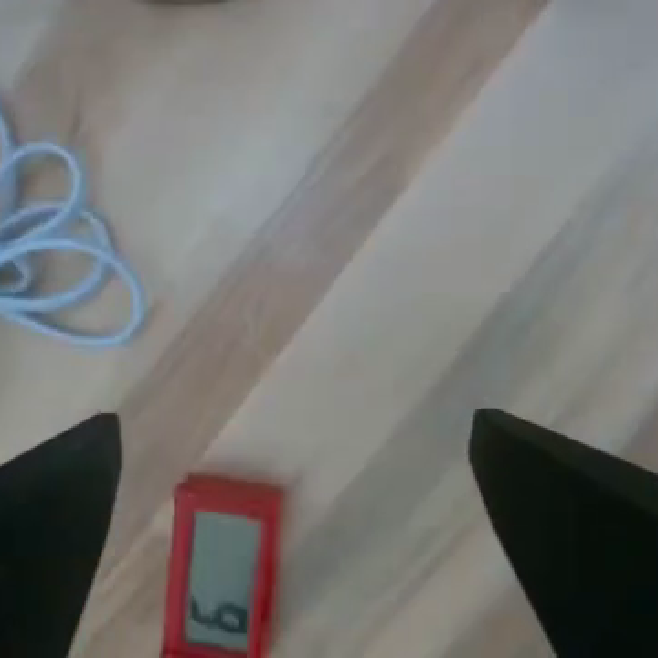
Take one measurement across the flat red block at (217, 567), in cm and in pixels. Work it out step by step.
Real size ≈ 3.7 cm
Edges: (168, 563), (277, 573)
Size in pixels = √((277 - 168)² + (573 - 563)²) = 109 px
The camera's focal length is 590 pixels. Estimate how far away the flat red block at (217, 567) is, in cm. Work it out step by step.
Depth = focal length × real size / size in pixels = 590 × 3.7 / 109 = 20.0 cm
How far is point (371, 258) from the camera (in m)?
0.192
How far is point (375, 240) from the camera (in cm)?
19.1
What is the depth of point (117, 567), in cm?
21.8
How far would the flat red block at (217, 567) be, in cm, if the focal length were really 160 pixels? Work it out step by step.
Depth = focal length × real size / size in pixels = 160 × 3.7 / 109 = 5.4 cm
